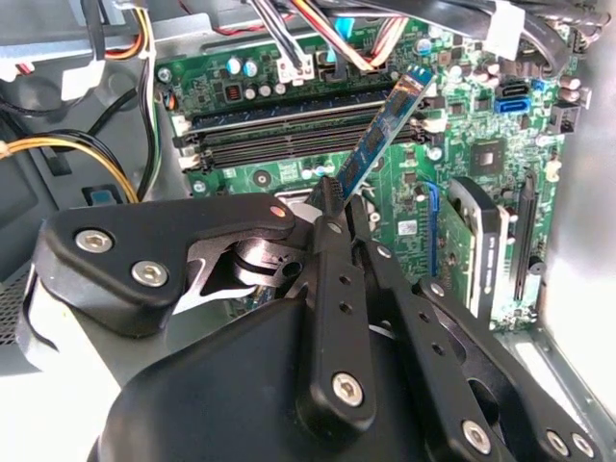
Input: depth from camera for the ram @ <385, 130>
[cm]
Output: 16.8 centimetres, roughly.
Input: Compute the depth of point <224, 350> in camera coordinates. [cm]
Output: It's about 6.9 centimetres away.
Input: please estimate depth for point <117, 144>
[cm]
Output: It's 26.0 centimetres away.
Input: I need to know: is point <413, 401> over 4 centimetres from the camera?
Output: Yes.
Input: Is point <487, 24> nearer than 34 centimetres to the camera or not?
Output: Yes.
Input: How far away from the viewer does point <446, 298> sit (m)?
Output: About 0.120 metres from the camera.
